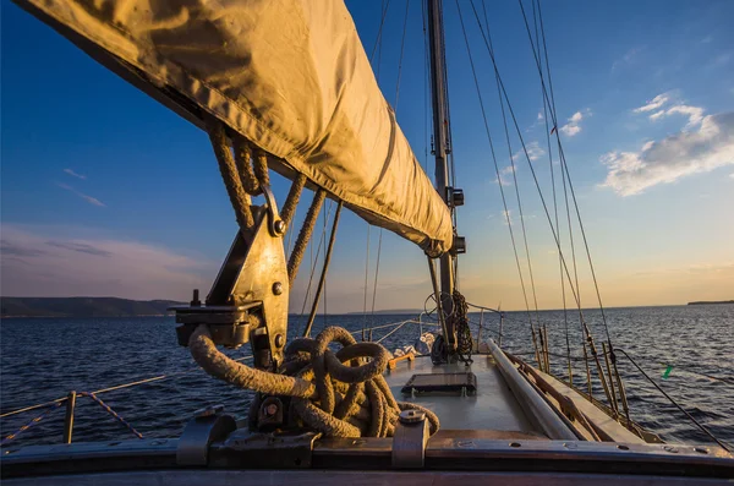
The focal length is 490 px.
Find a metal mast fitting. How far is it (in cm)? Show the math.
Position in the image: (247, 291)
Edges: (233, 345), (269, 189)
Span in the image = √((269 − 233)² + (345 − 189)²) = 160 px
Physical span ≈ 19.7 cm
Distance from the camera = focal length × physical span / span in the image = 490 × 19.7 / 160 = 60.3 cm
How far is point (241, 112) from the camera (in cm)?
53.9
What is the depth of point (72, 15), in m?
0.377
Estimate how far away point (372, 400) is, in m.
0.730
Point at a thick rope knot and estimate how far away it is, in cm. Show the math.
Position in the image: (321, 382)
Edges: (189, 345), (436, 416)
Span in the image = √((436 − 189)² + (416 − 345)²) = 257 px
Physical span ≈ 35.2 cm
Distance from the camera = focal length × physical span / span in the image = 490 × 35.2 / 257 = 67.1 cm
